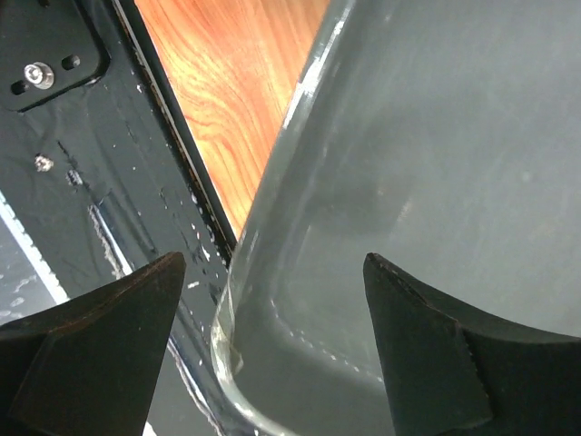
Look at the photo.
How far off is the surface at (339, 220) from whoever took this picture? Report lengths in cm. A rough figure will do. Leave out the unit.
21
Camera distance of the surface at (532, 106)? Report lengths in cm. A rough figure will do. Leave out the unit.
18
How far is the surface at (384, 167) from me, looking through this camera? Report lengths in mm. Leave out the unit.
201
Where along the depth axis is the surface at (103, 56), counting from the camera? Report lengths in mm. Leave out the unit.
190
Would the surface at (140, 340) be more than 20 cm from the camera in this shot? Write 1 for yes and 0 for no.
0
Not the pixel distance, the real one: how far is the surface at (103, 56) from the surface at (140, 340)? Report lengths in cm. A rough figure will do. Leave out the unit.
16
